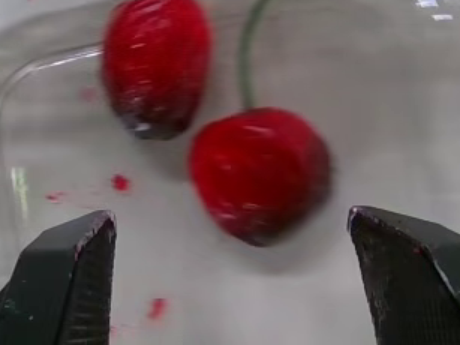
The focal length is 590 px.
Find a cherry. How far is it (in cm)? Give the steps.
Position in the image: (261, 162)
Edge pixels: (206, 206), (317, 132)
Size in the image = sqrt((317 - 206)**2 + (206 - 132)**2) = 133 px
Real size ~ 3.0 cm
Depth = focal length * real size / size in the image = 590 * 3.0 / 133 = 13.3 cm
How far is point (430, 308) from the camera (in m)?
0.074
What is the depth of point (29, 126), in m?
0.145
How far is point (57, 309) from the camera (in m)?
0.069
